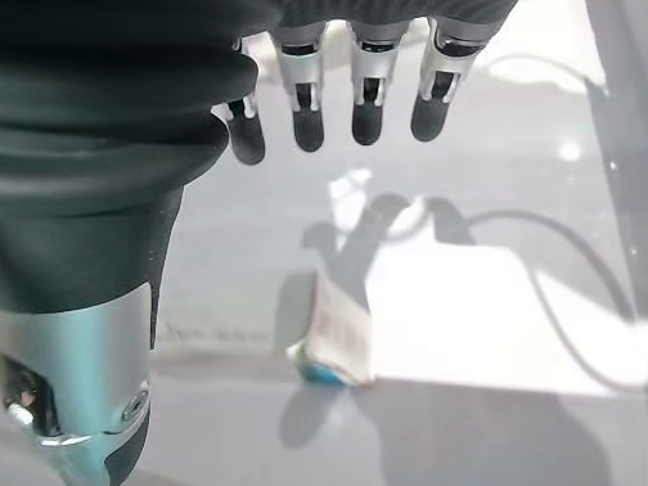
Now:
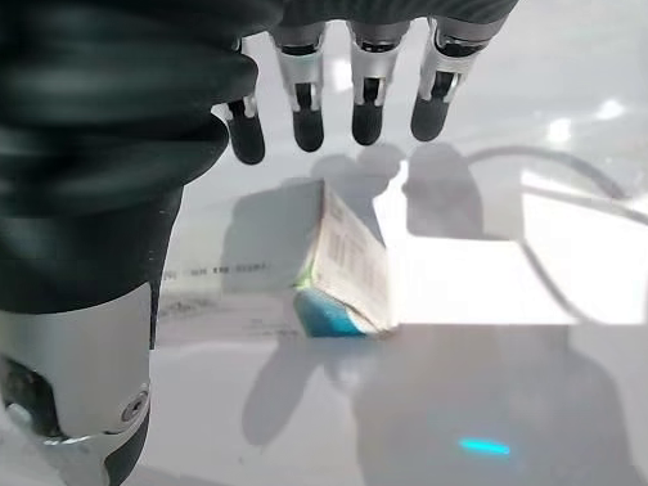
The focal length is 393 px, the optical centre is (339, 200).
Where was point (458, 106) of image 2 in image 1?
[464, 170]
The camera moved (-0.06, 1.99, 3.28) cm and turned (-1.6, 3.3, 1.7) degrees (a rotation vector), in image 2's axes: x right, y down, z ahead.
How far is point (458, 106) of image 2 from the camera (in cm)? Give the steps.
In image 1: (464, 170)
Lens distortion: small
Corrected for the turn = (464, 170) rotated by (1.6, -3.3, -1.7) degrees = (439, 156)
Parallax in y = 156 - 106 = 50 px
Pixels from centre = 156 - 200 = -44 px
Depth = (focal length * move down - pixels from centre * move ahead) / parallax = (393 * 1.99 - (-44) * 3.28) / 50 = (782.07 - (-144.32)) / 50 = 926.39 / 50 = 18.5 cm
